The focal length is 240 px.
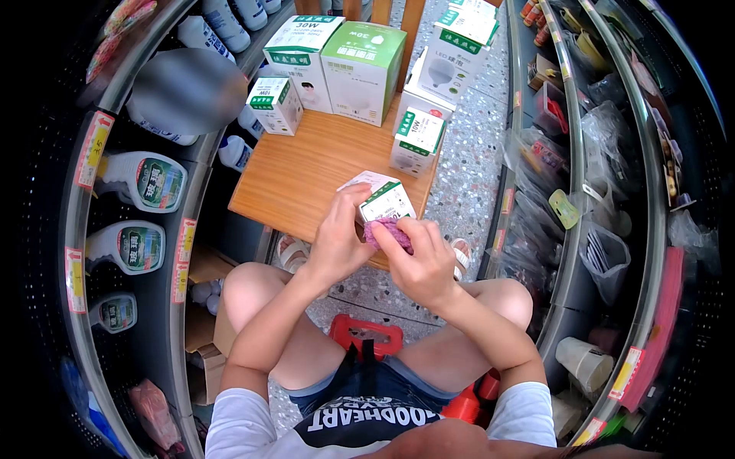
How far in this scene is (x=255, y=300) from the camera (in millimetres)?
308

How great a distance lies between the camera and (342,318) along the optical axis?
811 mm

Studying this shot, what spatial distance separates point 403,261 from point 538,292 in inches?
28.26

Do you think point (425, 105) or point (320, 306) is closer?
point (425, 105)

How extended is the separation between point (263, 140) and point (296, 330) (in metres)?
0.389

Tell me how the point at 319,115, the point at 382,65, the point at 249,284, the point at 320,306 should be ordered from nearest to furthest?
1. the point at 382,65
2. the point at 249,284
3. the point at 319,115
4. the point at 320,306

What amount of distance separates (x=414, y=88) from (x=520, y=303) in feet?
1.308

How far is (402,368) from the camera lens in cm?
47.8

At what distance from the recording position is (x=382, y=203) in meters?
0.291

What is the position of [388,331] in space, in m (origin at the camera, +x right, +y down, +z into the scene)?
(0.035, 0.345, 0.769)

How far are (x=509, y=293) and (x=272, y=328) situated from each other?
39.4cm

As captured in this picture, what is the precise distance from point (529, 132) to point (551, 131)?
0.669 feet

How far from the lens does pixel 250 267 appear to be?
0.375 metres

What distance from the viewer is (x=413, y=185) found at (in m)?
0.421

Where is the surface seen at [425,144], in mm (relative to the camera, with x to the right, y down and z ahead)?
(64, -123, 303)

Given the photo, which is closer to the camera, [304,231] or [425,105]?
[425,105]

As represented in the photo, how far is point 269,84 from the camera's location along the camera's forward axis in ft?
0.989

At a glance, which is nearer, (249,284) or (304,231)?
(249,284)

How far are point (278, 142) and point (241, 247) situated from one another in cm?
41.2

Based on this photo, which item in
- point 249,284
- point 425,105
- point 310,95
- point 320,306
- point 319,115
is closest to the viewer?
point 425,105

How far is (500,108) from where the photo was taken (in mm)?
895

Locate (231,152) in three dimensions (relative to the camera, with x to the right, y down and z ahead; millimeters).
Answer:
(-383, -210, 502)

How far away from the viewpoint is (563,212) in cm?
45.9
